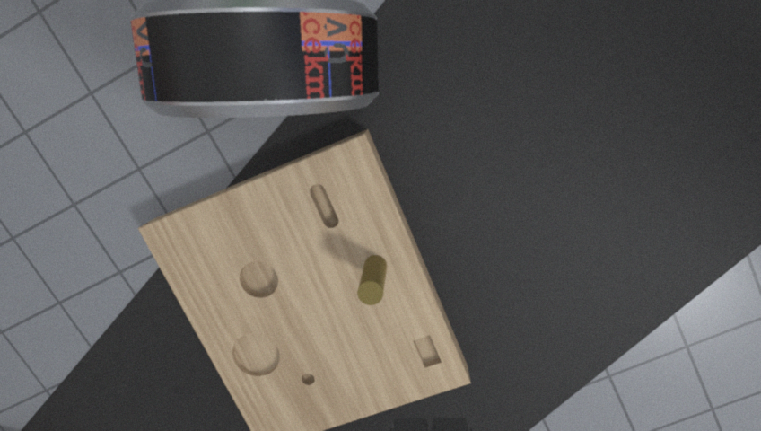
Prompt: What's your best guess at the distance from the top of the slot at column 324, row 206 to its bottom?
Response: roughly 0.007 meters

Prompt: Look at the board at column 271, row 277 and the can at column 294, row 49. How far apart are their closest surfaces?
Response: roughly 0.015 meters

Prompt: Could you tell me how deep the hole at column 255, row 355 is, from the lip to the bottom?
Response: roughly 0.003 meters

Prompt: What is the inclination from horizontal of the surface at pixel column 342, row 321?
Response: roughly 0 degrees

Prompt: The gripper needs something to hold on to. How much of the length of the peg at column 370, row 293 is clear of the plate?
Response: roughly 0.030 meters

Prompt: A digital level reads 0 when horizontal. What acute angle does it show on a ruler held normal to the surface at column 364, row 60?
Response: roughly 22 degrees

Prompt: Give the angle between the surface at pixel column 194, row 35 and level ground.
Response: roughly 11 degrees

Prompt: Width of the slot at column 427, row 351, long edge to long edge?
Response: roughly 0.009 meters

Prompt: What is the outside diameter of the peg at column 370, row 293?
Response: roughly 0.011 meters

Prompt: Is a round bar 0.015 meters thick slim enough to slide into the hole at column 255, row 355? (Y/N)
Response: Y

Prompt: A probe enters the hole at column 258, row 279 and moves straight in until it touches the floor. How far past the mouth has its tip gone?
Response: roughly 0.006 meters

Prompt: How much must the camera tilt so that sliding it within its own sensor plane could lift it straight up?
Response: roughly 73 degrees

